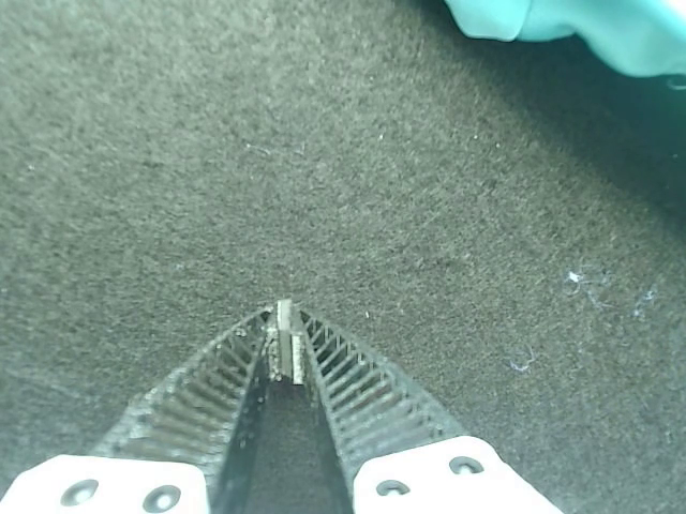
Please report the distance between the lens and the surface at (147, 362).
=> About 14.6 centimetres.
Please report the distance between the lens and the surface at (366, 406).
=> About 9.3 centimetres.
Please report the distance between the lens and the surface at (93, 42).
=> About 14.6 centimetres.
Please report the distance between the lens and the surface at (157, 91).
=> About 14.7 centimetres.
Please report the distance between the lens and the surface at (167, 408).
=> About 9.2 centimetres.
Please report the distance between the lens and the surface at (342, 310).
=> About 15.2 centimetres.
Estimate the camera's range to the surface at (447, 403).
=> About 15.4 centimetres.
